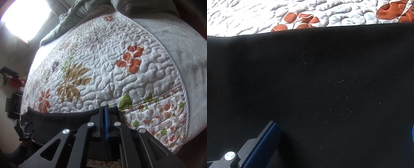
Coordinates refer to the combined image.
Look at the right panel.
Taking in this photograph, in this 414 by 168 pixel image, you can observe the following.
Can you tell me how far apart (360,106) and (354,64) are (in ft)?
0.130

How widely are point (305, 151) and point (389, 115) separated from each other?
7.0 cm

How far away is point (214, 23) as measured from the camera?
202 mm

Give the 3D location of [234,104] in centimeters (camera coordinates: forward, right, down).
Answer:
(12.4, -6.4, 1.7)

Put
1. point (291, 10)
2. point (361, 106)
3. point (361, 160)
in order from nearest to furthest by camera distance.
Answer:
1. point (361, 160)
2. point (361, 106)
3. point (291, 10)

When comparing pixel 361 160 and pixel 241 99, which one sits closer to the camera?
pixel 361 160

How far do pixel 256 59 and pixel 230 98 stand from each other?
0.132 feet

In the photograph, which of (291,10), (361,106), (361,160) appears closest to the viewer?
(361,160)

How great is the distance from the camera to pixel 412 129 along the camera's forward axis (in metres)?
0.105

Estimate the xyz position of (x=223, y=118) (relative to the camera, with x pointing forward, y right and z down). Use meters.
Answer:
(0.118, -0.075, 0.029)

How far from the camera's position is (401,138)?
0.103m

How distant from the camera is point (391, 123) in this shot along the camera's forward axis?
0.362 feet

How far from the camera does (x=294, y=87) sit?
0.130 meters

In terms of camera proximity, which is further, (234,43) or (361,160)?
(234,43)

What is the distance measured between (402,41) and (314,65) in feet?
0.334

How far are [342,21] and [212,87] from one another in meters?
0.157

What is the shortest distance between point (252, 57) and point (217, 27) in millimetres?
114

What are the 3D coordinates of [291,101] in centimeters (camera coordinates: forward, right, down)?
(12.5, -1.5, 1.4)

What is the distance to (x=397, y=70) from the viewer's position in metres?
0.134

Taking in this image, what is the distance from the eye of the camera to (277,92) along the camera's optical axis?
0.128 metres

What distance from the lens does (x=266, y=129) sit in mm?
99

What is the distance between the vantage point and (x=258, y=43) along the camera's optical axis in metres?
0.141

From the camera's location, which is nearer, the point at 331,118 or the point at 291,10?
the point at 331,118
